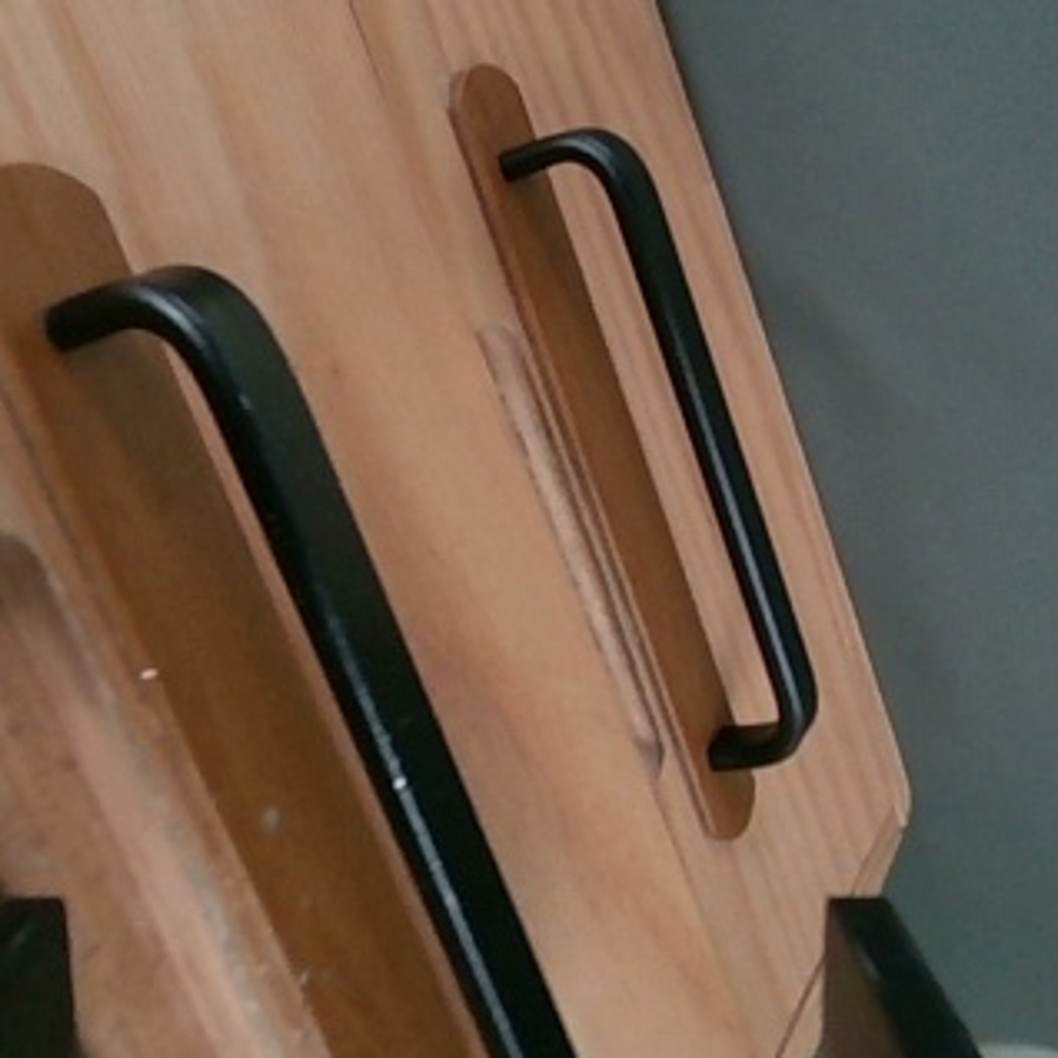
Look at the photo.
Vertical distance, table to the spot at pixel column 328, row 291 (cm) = 21.0
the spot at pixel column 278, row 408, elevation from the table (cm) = 27.5
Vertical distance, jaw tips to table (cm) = 30.5
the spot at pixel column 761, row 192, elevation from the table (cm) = 0.0
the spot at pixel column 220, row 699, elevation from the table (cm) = 28.1
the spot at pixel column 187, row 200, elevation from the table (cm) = 23.8
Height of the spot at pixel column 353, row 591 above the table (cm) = 27.5
